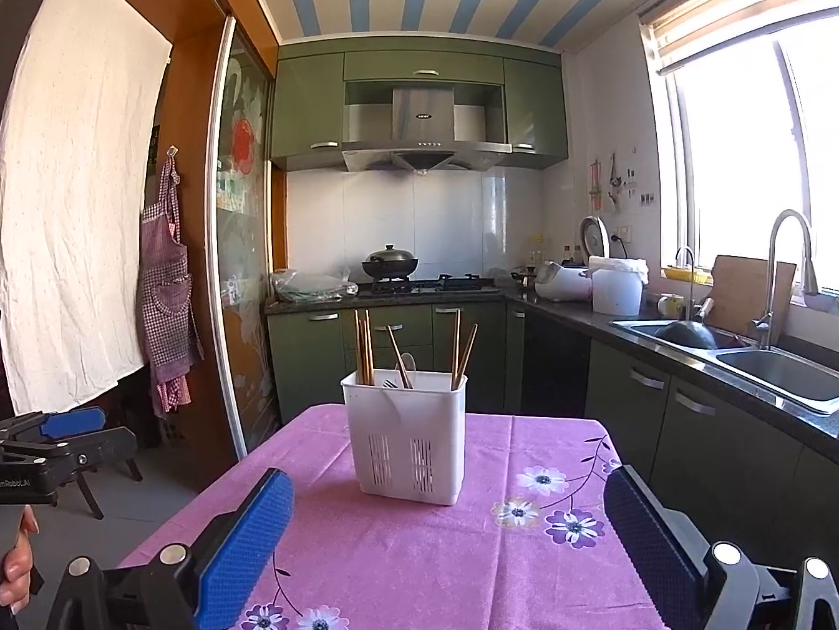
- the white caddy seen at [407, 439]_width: 14.1 centimetres.
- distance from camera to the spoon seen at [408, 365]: 47.9 centimetres.
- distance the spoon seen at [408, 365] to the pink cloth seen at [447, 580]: 25.9 centimetres.
